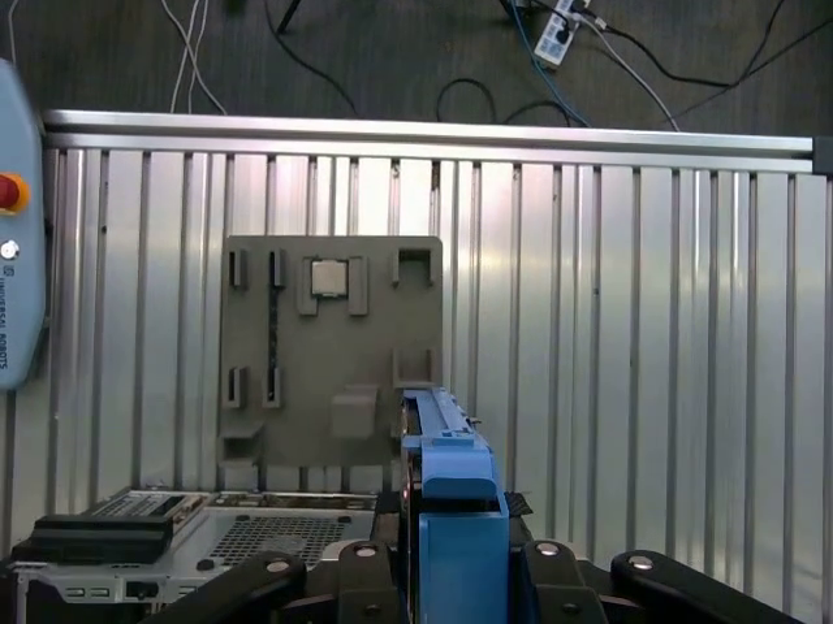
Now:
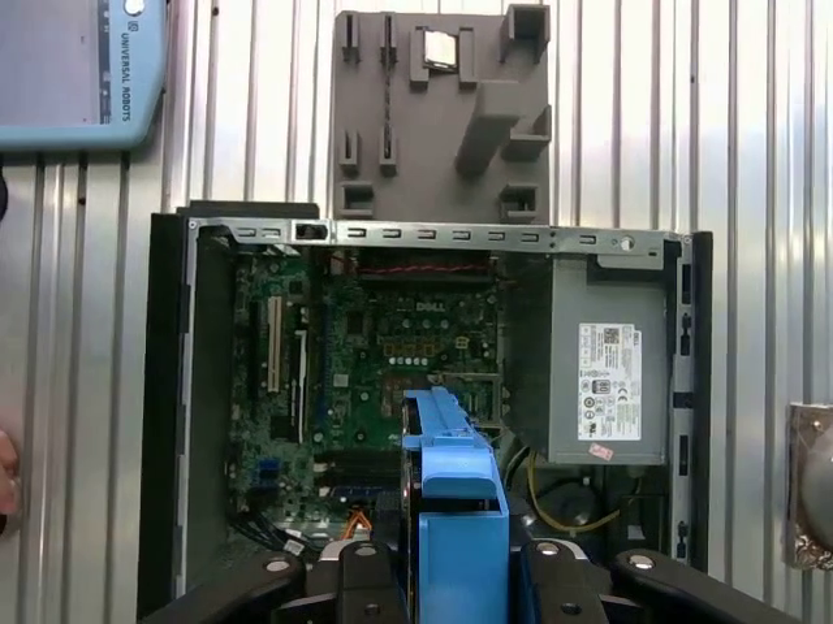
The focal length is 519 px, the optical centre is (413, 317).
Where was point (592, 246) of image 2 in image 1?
hidden
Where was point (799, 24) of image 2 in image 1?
[702, 234]
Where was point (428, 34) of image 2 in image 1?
[316, 264]
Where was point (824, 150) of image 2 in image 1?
[728, 364]
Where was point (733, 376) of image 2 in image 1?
hidden
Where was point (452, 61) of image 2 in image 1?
[341, 290]
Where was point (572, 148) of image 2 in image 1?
[468, 370]
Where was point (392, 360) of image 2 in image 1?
hidden
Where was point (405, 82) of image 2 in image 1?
[294, 311]
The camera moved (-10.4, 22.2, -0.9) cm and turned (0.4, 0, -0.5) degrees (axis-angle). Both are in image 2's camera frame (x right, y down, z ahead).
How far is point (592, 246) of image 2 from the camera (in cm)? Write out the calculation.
In image 1: hidden, so can't triangulate
Depth by eye ≈ 33.1 cm
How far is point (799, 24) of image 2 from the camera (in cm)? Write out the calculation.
In image 1: (702, 234)
Lens distortion: small
With the camera's turn undone = (702, 234) rotated by (-0.4, 0, 0.5) degrees = (702, 240)
Shift in y = 240 - 24 = 216 px
Pixels from centre = 240 - 317 = -77 px
Depth = (focal length · move down - pixels from centre · move ahead) / shift = (519 · 22.2 - (-77) · (-0.9)) / 216 = (11521.8 - 69.3) / 216 = 11452.5 / 216 = 53.0 cm
